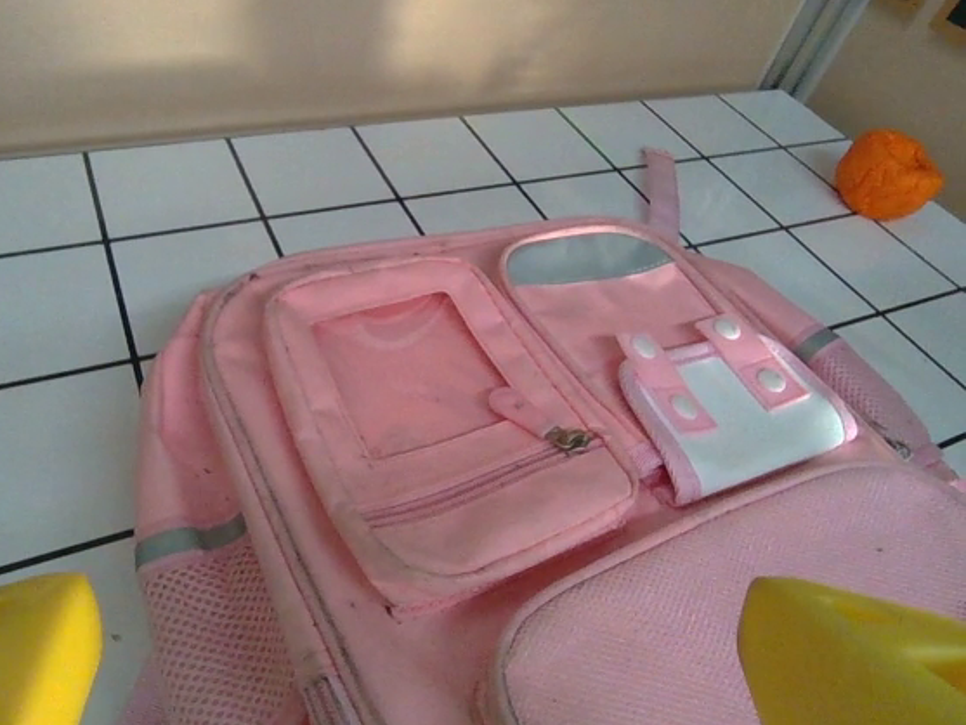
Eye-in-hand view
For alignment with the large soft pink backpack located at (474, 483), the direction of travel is right.
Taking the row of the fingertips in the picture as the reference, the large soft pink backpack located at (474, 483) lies above it.
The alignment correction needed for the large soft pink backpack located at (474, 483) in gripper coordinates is 0.022 m right and 0.076 m down.
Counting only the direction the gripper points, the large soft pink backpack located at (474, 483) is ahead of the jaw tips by 0.132 m.
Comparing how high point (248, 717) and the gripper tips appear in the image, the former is lower.
